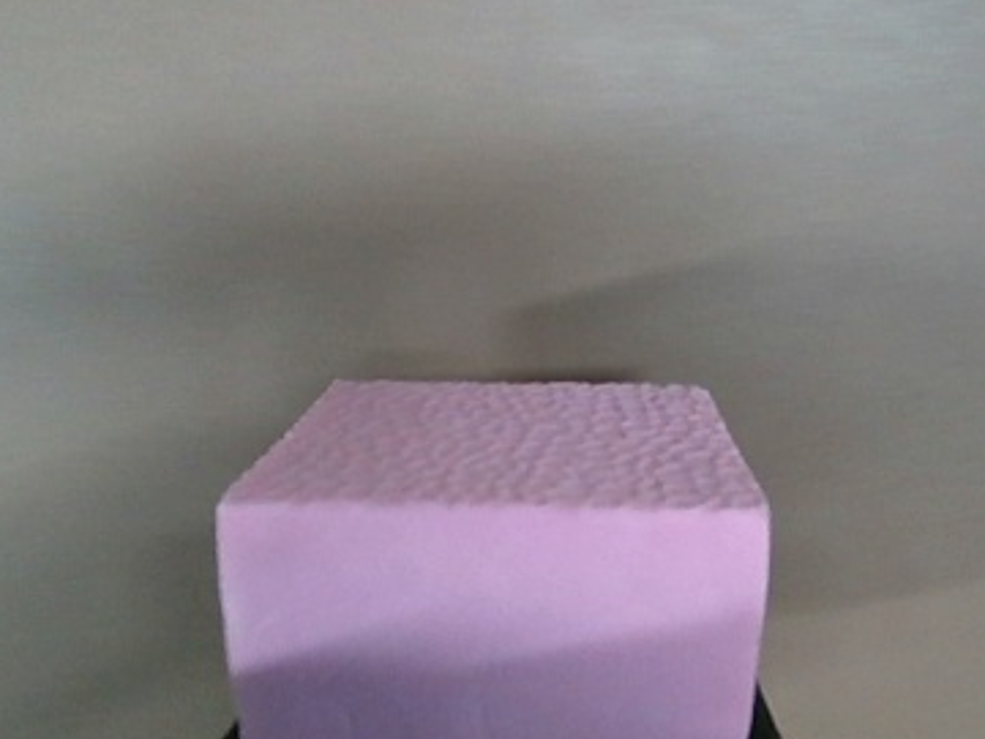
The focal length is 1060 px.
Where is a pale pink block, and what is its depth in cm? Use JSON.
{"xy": [497, 584], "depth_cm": 11.5}
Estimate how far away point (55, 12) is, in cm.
18.9
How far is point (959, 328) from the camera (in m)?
0.20
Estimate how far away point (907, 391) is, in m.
0.20
